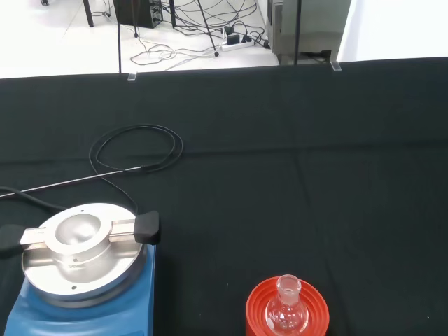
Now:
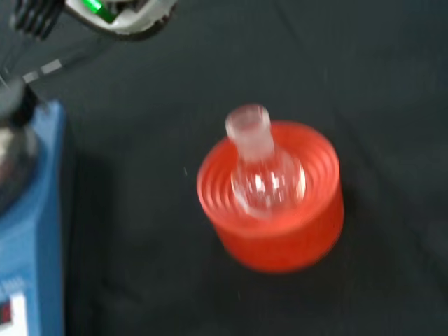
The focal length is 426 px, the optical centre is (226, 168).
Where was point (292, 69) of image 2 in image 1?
[303, 230]
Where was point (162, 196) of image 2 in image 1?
[210, 298]
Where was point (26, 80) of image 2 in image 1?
[114, 174]
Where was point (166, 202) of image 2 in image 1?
[212, 303]
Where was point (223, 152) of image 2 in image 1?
[263, 288]
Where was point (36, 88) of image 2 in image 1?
[122, 184]
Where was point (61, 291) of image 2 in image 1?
out of view
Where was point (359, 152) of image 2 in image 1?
[336, 304]
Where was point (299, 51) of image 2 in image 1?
[310, 218]
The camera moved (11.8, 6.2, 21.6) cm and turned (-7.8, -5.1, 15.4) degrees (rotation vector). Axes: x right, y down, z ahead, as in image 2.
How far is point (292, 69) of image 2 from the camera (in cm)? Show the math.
In image 1: (303, 230)
Lens distortion: small
Without the rotation = (303, 230) rotated by (7.8, 5.1, -15.4) degrees = (348, 145)
Disparity in y = 145 − 69 = 76 px
Pixels from centre = 145 − 168 = -23 px
Depth = (focal length × move down − pixels from centre × move ahead) / disparity = (426 × 6.2 − (-23) × 21.6) / 76 = (2641.2 − (-496.8)) / 76 = 3138 / 76 = 41.3 cm
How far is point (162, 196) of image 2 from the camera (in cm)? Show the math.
In image 1: (210, 298)
Lens distortion: small
Without the rotation = (210, 298) rotated by (7.8, 5.1, -15.4) degrees = (274, 232)
Disparity in x = 274 − 162 = 112 px
Pixels from centre = 274 − 226 = 48 px
Depth = (focal length × move right − pixels from centre × move ahead) / disparity = (426 × 11.8 − 48 × 21.6) / 112 = (5026.8 − 1036.8) / 112 = 3990 / 112 = 35.6 cm
